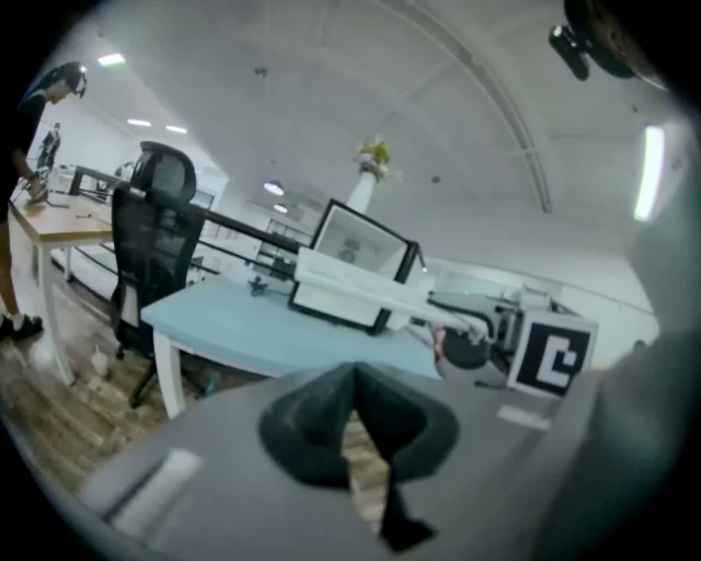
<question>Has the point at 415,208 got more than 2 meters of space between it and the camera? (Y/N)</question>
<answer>Y</answer>
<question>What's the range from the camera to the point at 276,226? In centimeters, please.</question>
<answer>497.6 centimeters</answer>
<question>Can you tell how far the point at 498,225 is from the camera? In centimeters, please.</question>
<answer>244.5 centimeters</answer>
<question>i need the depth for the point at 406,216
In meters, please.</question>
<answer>3.999 meters</answer>
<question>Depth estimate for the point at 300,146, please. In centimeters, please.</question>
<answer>266.4 centimeters</answer>
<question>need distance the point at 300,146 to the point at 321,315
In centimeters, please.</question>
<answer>355.2 centimeters</answer>
